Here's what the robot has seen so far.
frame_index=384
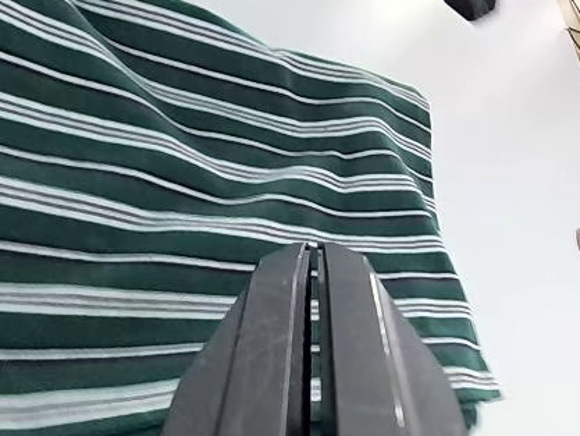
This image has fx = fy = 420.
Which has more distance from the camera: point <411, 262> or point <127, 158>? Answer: It would be point <411, 262>.
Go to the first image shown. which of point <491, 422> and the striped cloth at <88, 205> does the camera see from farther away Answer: My answer is point <491, 422>.
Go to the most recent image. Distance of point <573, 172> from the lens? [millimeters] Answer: Its depth is about 411 mm.
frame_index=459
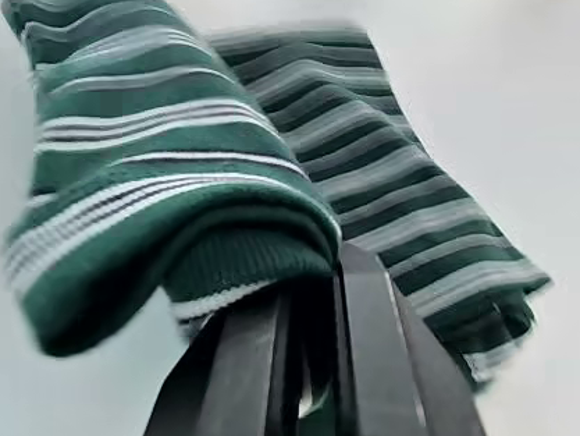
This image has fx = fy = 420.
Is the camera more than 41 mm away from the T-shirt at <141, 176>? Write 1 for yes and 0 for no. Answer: 1
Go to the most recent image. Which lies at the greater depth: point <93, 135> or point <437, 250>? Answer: Point <437, 250> is further away.
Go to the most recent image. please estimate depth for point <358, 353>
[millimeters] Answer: I'd estimate 60 mm.
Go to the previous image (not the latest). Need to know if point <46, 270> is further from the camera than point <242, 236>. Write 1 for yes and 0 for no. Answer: 0
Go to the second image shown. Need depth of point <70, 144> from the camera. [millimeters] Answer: The camera is 108 mm from point <70, 144>.
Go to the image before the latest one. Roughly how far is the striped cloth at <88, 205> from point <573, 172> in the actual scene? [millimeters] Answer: ~441 mm
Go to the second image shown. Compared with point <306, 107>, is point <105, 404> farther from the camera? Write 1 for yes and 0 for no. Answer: 0
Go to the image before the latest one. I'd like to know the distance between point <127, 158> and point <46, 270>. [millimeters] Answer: Estimated: 53 mm.
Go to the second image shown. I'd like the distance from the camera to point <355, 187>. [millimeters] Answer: 213 mm.
